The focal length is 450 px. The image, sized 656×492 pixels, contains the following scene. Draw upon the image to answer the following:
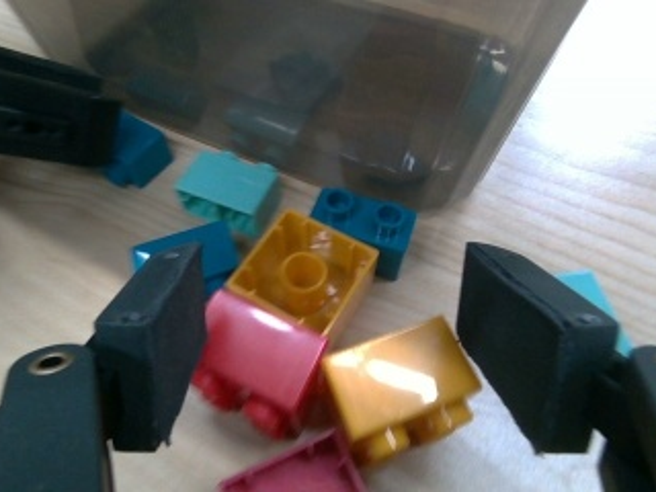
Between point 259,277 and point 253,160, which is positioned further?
point 253,160

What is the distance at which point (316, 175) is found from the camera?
0.531ft

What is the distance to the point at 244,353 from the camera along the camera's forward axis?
0.304 ft

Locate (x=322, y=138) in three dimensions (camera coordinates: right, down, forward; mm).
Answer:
(-2, -34, 143)

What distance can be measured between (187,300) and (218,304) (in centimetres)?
1.6

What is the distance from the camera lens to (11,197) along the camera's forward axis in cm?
16.8

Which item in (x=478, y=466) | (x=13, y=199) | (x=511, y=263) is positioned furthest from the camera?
(x=13, y=199)

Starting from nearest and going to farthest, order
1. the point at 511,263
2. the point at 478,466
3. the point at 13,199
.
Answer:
the point at 511,263, the point at 478,466, the point at 13,199

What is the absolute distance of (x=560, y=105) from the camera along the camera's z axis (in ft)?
0.64

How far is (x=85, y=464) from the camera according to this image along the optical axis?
4.5 centimetres

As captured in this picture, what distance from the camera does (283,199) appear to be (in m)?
0.17

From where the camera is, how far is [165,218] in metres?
0.16

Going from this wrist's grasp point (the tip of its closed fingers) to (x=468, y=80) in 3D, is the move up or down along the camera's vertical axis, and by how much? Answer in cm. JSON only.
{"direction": "up", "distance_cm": 4.5}

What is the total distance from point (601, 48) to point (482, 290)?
189 mm

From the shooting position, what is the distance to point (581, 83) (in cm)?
20.3

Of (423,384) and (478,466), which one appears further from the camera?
(478,466)

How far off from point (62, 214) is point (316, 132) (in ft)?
0.34

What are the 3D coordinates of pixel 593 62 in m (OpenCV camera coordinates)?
(0.120, -0.083, 0.210)

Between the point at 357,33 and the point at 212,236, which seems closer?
the point at 357,33

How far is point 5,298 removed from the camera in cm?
14.5

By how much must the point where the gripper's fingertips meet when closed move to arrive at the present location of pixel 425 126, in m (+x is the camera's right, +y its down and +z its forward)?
(0.025, -0.039, 0.009)

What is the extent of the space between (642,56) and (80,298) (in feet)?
0.85

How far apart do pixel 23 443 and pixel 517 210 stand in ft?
0.53

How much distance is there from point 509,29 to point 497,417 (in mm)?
98

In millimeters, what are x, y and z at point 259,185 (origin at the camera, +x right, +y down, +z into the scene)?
(-24, -21, 150)

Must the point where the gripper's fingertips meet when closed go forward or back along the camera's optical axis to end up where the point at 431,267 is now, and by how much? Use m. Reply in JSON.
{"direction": "forward", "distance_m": 0.040}

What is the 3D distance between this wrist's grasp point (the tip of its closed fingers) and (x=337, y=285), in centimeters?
1.9
